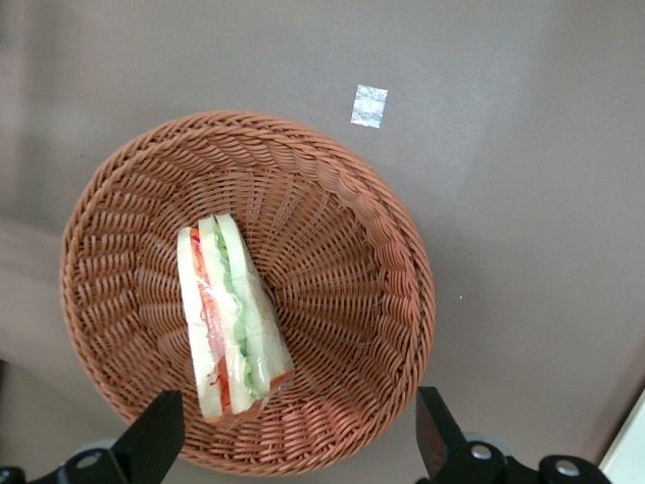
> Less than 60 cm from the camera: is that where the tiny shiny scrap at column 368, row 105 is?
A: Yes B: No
A: Yes
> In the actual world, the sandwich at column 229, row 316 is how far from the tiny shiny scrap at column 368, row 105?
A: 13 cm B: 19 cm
B: 19 cm
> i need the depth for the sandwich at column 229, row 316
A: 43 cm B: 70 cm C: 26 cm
C: 26 cm
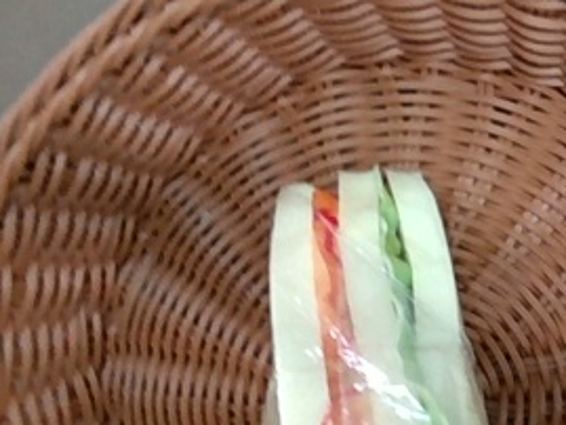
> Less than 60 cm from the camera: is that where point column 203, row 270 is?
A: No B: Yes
B: Yes
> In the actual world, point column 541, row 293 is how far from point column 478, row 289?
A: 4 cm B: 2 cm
B: 2 cm
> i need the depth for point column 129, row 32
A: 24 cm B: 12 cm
A: 24 cm
